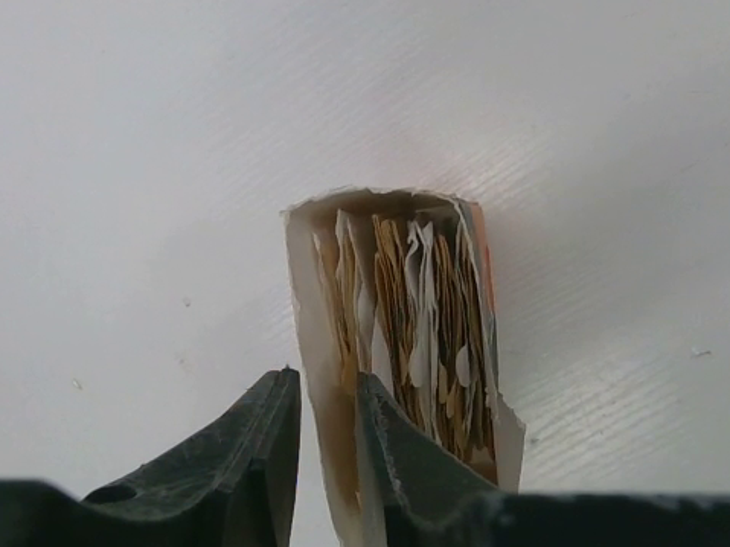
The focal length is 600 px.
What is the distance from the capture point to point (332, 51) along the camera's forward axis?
312 mm

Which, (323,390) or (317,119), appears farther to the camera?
(317,119)

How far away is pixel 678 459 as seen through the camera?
292 millimetres

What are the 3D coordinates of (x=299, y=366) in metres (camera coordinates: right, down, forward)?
(-0.036, 0.052, 0.327)

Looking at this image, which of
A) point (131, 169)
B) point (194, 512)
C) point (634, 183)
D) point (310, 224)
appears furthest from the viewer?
point (131, 169)

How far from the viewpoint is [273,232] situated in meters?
0.324

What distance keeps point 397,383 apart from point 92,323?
0.769ft

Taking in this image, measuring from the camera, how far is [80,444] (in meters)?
0.358

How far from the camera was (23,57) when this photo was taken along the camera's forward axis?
0.347m

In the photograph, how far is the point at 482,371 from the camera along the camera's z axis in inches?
7.84

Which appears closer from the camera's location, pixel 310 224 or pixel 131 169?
pixel 310 224

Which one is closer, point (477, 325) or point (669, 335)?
point (477, 325)

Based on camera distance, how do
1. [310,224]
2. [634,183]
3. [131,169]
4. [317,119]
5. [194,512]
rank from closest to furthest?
[194,512]
[310,224]
[634,183]
[317,119]
[131,169]

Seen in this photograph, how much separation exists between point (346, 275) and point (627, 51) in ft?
0.613

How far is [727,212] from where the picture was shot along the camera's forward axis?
0.281 meters

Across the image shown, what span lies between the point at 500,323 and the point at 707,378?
0.330ft

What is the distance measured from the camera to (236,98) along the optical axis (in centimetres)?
32.4

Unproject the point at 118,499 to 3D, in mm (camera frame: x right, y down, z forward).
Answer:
(-29, 27, 67)

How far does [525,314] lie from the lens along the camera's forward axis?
30.2cm

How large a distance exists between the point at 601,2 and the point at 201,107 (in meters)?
0.205

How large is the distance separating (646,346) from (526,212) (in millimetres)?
87

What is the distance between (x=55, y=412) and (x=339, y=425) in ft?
0.822

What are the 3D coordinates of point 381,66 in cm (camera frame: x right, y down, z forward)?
(0.8, -10.4, 30.8)
